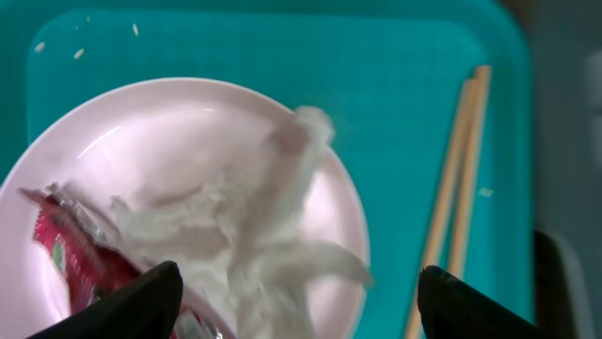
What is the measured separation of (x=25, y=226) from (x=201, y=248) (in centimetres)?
8.4

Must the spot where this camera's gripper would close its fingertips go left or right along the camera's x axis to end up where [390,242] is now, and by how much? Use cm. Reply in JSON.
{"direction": "right", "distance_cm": 5.7}

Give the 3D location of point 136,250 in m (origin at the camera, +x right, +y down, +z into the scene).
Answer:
(-0.085, 0.041, 0.156)

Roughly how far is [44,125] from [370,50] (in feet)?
0.628

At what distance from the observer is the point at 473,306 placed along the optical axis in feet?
0.223

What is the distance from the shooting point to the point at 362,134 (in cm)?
18.9

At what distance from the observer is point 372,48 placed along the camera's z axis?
0.189 m

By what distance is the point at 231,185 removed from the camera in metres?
0.172

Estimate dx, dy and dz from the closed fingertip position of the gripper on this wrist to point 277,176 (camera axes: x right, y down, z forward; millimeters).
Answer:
(-13, -30, 76)

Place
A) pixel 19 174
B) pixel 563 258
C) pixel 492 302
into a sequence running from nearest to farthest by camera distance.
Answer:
pixel 492 302 < pixel 19 174 < pixel 563 258

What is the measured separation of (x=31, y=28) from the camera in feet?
0.521

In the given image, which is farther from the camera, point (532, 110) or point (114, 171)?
point (532, 110)

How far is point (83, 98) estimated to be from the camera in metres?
0.168

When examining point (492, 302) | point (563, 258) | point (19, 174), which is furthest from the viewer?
point (563, 258)

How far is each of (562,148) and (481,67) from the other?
6.7 cm

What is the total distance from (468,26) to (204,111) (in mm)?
170

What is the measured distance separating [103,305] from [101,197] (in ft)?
0.380

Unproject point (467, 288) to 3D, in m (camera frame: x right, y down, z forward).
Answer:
(0.041, 0.030, 0.076)

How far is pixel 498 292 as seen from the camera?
0.199 m

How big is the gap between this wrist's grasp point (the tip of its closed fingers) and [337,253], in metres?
0.083

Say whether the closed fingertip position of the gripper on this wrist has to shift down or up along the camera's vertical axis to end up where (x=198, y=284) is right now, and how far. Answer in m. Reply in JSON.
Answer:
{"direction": "down", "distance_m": 0.026}

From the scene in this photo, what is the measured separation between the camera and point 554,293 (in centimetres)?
18.6

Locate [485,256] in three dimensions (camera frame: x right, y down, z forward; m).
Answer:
(0.122, 0.057, 0.201)

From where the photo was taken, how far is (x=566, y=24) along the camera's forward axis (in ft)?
0.537

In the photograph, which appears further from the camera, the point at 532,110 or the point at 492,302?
the point at 532,110

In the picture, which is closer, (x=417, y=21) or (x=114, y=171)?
(x=114, y=171)

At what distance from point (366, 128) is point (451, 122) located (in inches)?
2.27
